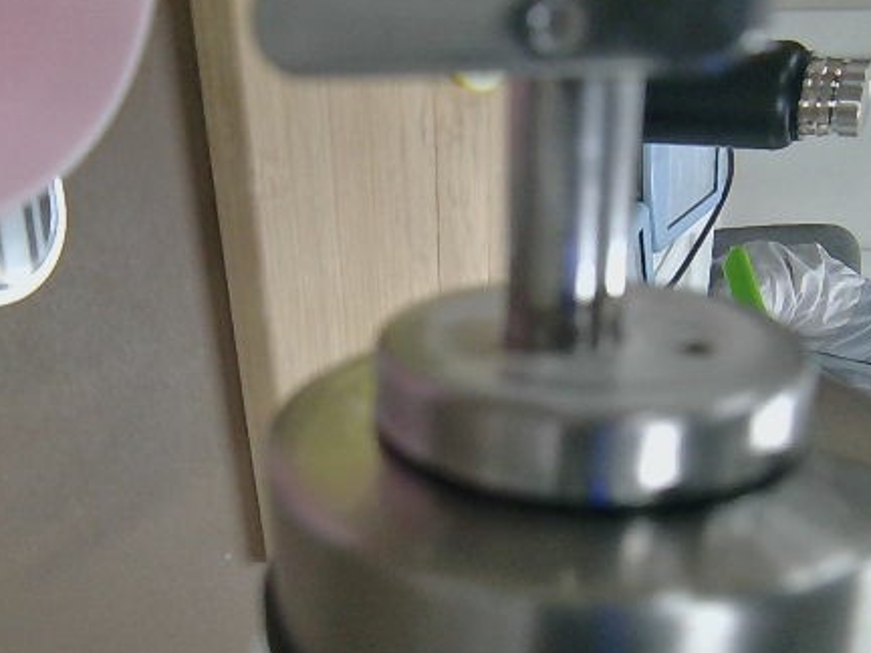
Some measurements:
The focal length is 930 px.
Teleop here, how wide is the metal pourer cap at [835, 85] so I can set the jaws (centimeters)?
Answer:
Close to 4.2 centimeters.
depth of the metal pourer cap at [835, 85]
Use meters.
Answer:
Approximately 0.612 meters.
